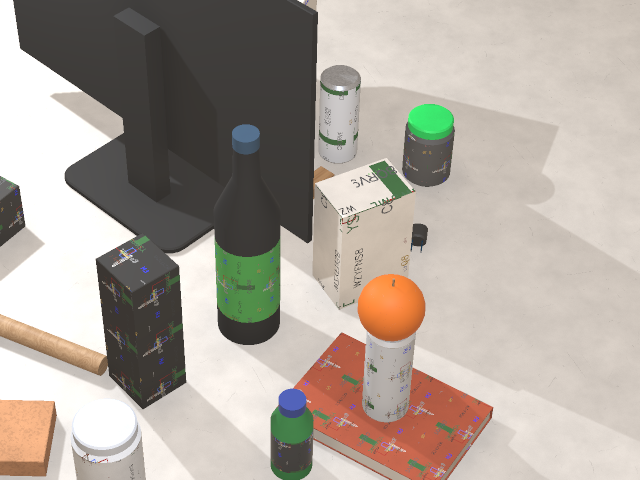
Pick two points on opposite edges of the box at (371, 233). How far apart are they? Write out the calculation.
Real size ≈ 11.7 cm
Edge pixels: (314, 232), (411, 235)
Size in the image = sqrt((411 - 314)^2 + (235 - 232)^2) = 97 px
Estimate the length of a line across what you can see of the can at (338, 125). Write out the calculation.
Real size ≈ 13.8 cm
Edge pixels: (337, 163), (341, 65)
Size in the image = sqrt((341 - 337)^2 + (163 - 65)^2) = 98 px
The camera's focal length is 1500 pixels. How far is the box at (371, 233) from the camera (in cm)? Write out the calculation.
Depth = focal length * real size / size in the image = 1500 * 11.7 / 97 = 180.9 cm
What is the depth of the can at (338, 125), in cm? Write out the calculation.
Depth = focal length * real size / size in the image = 1500 * 13.8 / 98 = 211.2 cm
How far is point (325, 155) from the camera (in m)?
2.034
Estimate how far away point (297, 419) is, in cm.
160.2
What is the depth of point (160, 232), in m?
1.924
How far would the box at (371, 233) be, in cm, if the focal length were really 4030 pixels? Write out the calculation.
Depth = focal length * real size / size in the image = 4030 * 11.7 / 97 = 486.1 cm
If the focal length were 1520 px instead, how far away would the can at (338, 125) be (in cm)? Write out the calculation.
Depth = focal length * real size / size in the image = 1520 * 13.8 / 98 = 214.0 cm
